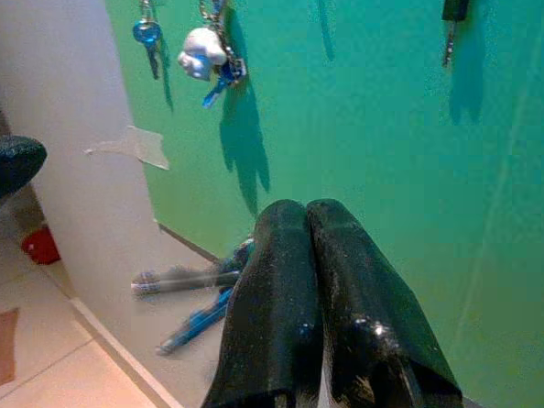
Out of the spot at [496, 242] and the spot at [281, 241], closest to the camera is the spot at [281, 241].
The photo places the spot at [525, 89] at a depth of 14 cm.
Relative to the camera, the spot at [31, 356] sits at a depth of 101 cm.
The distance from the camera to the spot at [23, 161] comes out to 15 cm.
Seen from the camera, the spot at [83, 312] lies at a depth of 106 cm.
